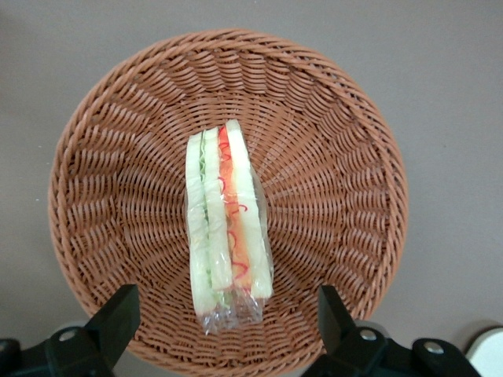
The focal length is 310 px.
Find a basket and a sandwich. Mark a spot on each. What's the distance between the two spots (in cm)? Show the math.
Basket: at (330, 133), depth ≈ 27.4 cm
Sandwich: at (225, 236), depth ≈ 19.5 cm
Difference across the image ≈ 11.9 cm
Depth difference = 27.4 - 19.5 = 7.9 cm
Straight-line distance = sqrt(difference across the image^2 + depth difference^2) = sqrt(11.9^2 + 7.9^2) = 14.3 cm
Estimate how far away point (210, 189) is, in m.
0.217
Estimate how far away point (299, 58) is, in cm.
23.3
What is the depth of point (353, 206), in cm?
28.4
